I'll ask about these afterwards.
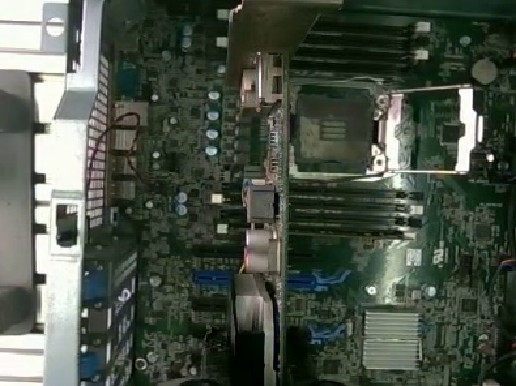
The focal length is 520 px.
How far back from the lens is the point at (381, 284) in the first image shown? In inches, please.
Close to 15.8 inches.
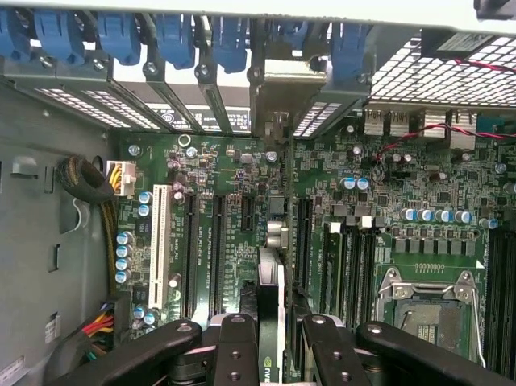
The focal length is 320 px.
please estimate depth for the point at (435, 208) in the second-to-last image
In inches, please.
About 15.9 inches from the camera.
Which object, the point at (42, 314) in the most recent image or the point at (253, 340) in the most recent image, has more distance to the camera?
I'd go with the point at (42, 314) in the most recent image.
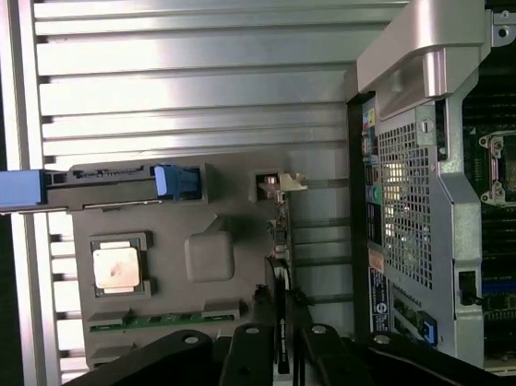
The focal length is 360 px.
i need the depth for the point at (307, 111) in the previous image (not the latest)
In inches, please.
Somewhere near 6.1 inches.
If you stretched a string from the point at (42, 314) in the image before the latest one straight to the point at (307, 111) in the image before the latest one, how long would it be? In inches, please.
~6.7 inches
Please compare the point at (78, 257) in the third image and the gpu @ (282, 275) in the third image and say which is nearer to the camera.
I'd say the gpu @ (282, 275) in the third image.
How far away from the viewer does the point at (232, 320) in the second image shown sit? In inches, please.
About 4.2 inches.
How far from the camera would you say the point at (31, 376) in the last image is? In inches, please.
14.5 inches from the camera.
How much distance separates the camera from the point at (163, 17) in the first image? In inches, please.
Depth: 15.1 inches.
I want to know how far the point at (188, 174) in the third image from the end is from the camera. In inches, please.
It's 15.3 inches away.
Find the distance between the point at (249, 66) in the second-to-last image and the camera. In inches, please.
Estimated at 4.8 inches.
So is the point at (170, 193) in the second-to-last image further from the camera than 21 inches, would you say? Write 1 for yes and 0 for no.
0
